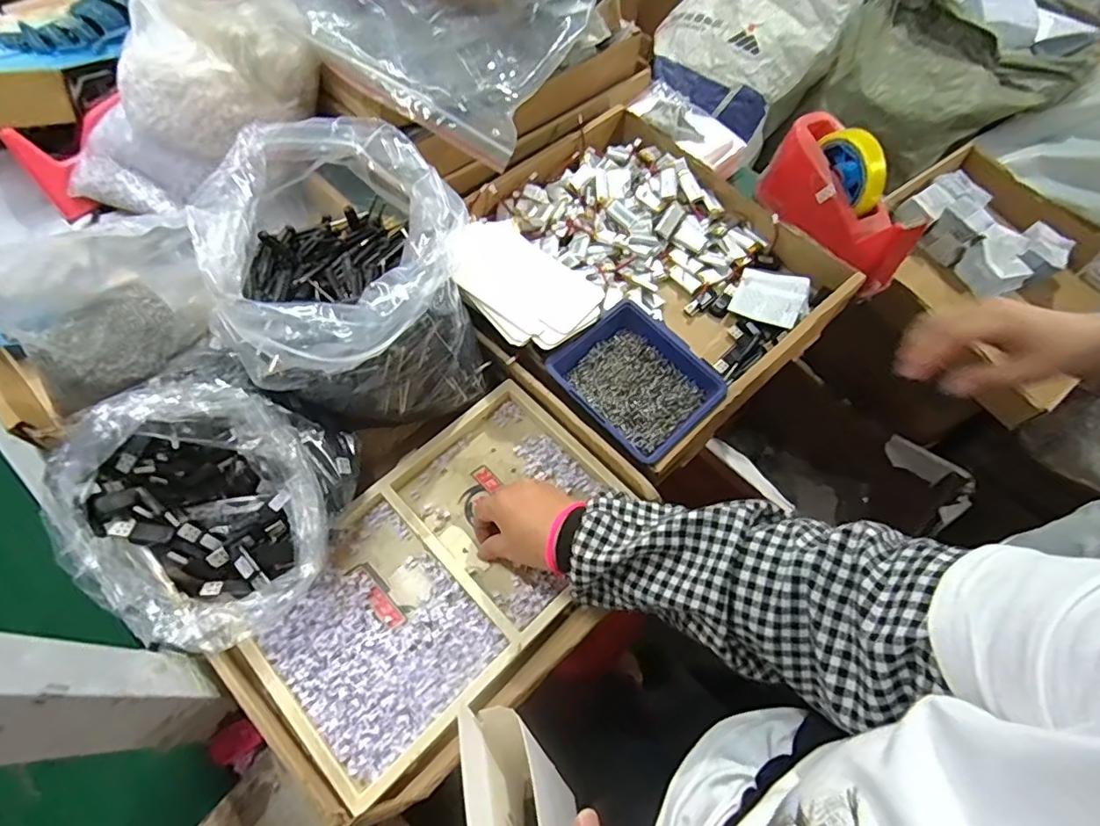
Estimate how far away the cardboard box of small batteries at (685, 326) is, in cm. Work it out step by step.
Edge pixels: (578, 128), (757, 393)
Actual size ≈ 35.3 cm
Apparent size = √((757 - 578)² + (393 - 128)²) = 320 px
Focal length ≈ 560 px
Distance = focal length · actual size / apparent size = 560 · 35.3 / 320 = 61.8 cm
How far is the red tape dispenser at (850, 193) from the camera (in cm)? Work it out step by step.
Edge pixels: (783, 139), (909, 254)
Actual size ≈ 19.5 cm
Apparent size = √((909 - 783)² + (254 - 139)²) = 171 px
Distance = focal length · actual size / apparent size = 560 · 19.5 / 171 = 63.9 cm
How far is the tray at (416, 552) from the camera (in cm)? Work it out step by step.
Edge pixels: (581, 445), (295, 734)
Actual size ≈ 35.5 cm
Apparent size = √((581 - 295)² + (734 - 445)²) = 407 px
Distance = focal length · actual size / apparent size = 560 · 35.5 / 407 = 48.8 cm
